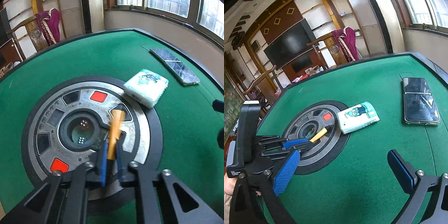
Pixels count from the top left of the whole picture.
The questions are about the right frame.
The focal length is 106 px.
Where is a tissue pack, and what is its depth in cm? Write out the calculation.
Location: (358, 117)
Edge pixels: (339, 124), (375, 110)
Apparent span = √((375 − 339)² + (124 − 110)²) = 39 px
Actual span ≈ 7.7 cm
Depth = focal length × actual span / apparent span = 106 × 7.7 / 39 = 20.9 cm
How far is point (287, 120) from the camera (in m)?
0.35
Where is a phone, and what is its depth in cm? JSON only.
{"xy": [420, 101], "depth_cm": 18.3}
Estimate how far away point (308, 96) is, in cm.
42.2
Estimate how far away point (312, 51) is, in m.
1.81
